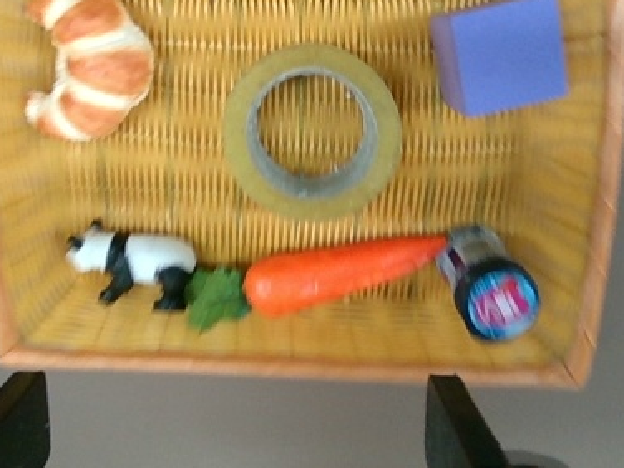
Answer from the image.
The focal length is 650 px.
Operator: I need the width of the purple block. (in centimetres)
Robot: That'd be about 7.2 cm.
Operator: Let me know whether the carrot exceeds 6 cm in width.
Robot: No.
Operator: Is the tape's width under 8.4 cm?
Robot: No.
